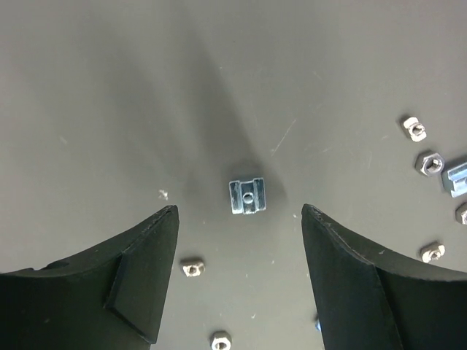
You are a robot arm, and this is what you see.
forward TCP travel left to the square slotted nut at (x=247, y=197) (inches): 0.5
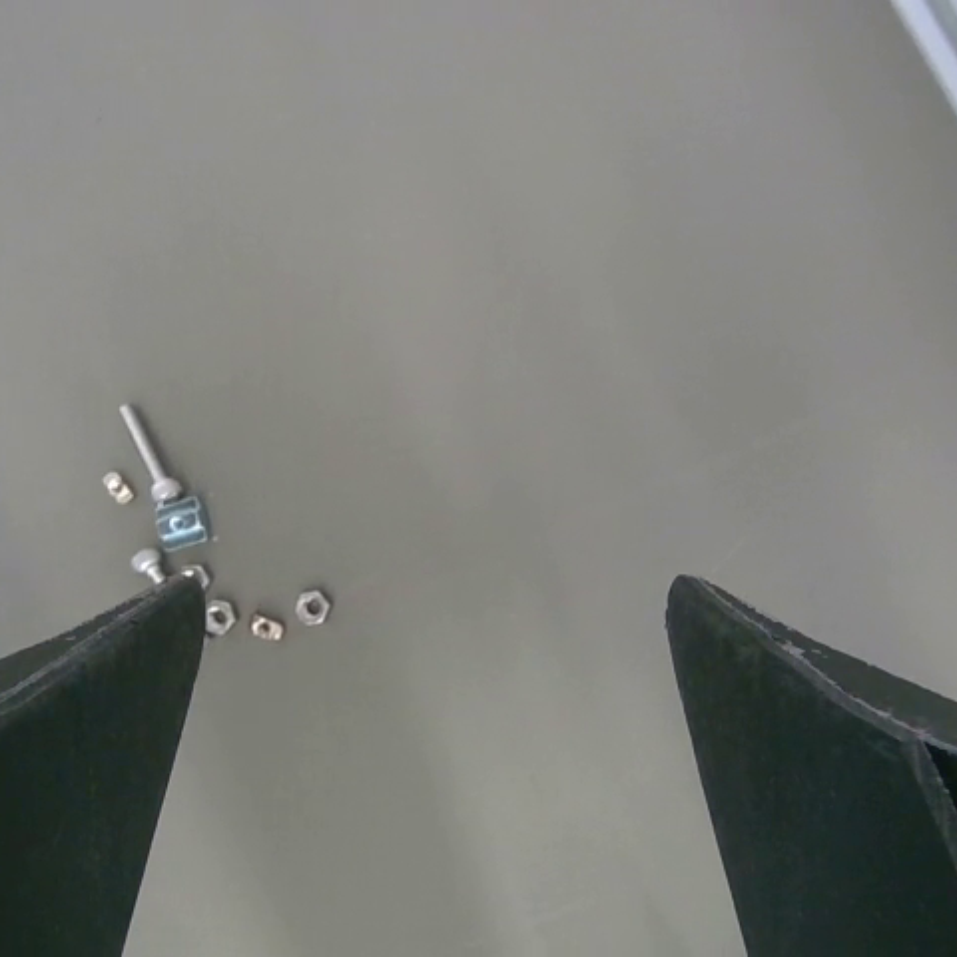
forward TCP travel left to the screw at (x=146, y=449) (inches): 5.9
